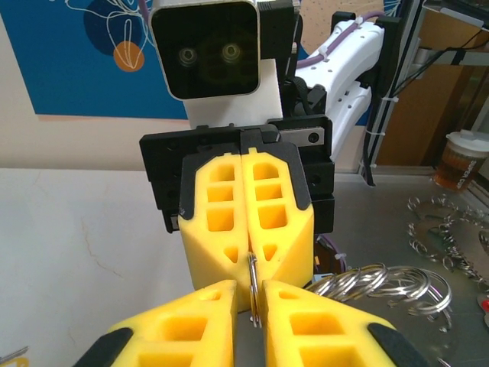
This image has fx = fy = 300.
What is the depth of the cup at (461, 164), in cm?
70.5
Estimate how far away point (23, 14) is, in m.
0.571
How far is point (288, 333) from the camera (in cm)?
6.3
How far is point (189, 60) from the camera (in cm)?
12.7
